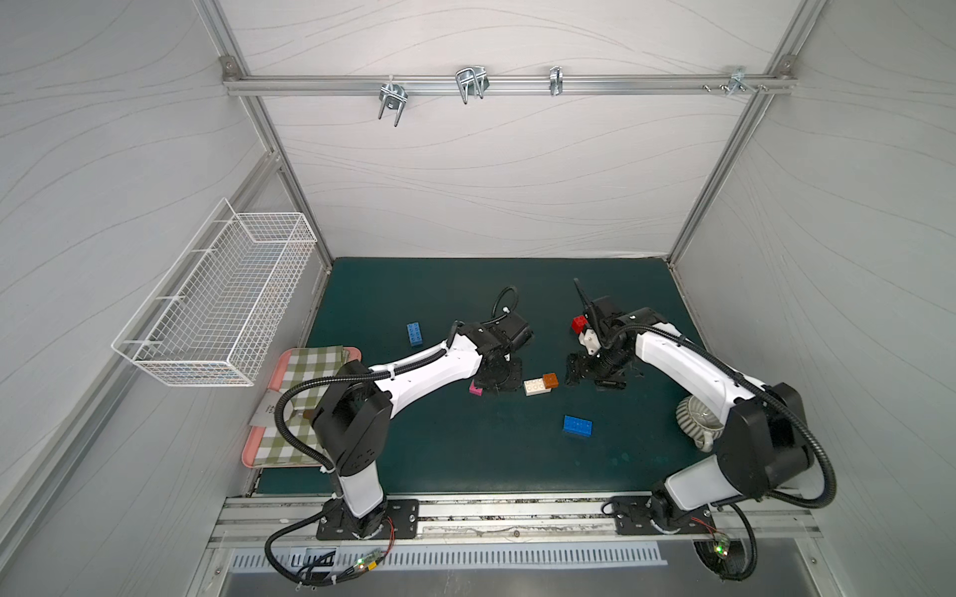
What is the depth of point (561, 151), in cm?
97.4
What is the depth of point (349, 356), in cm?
99.2
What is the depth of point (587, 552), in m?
0.718
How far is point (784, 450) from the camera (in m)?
0.458
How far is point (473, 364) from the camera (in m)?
0.590
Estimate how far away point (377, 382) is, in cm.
48.1
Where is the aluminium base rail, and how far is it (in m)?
(519, 516), 0.763 m
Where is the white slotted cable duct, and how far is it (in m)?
(632, 552), 0.718 m
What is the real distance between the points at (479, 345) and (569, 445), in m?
0.423
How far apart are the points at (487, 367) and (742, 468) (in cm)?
37.4
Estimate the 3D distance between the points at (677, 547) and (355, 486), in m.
0.640
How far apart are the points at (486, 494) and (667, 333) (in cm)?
51.4
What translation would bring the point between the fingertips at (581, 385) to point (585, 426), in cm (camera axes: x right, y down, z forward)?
1.1, 10.1, 1.2
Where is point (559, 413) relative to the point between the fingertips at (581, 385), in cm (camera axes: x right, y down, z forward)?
-4.2, 8.2, 5.3
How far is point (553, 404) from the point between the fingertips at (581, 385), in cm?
11.0
